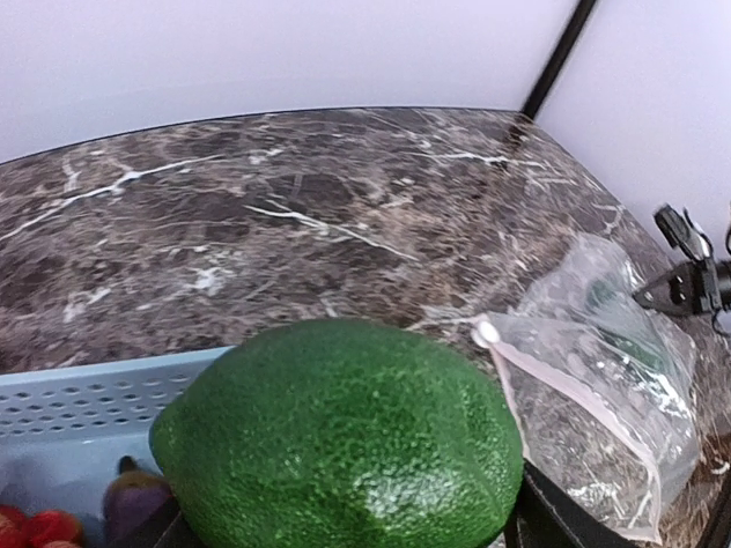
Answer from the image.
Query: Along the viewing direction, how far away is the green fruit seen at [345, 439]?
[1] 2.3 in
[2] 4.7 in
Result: [1]
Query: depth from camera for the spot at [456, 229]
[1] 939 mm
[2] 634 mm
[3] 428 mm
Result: [3]
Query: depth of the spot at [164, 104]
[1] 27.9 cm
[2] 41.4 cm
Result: [2]
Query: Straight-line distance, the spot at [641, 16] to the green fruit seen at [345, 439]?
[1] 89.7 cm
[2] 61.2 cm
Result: [1]
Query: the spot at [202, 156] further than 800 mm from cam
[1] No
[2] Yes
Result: [1]
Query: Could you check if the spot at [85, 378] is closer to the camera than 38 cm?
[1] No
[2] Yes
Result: [2]
